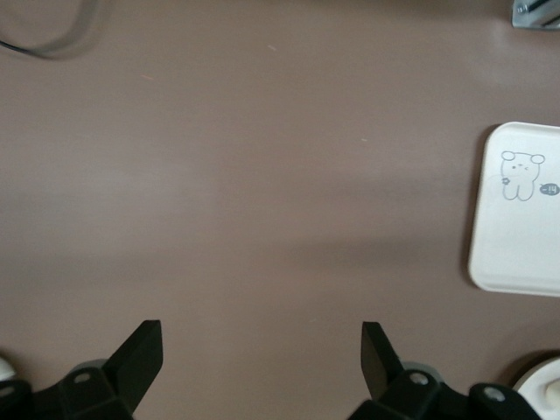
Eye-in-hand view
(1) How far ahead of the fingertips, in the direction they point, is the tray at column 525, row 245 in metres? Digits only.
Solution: 0.285
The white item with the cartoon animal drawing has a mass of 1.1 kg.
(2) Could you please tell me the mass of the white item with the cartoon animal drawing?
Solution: 1.1 kg
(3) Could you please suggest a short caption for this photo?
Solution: Robot gripper above a nearly bare tabletop
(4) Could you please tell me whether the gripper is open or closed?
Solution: Open
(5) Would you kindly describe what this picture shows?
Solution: Two black gripper fingers reach in from the bottom over a brownish surface, with a white rounded tray-like object bearing a cartoon animal drawing on the right and parts of a few other items at the edges.
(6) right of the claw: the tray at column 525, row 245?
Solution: yes
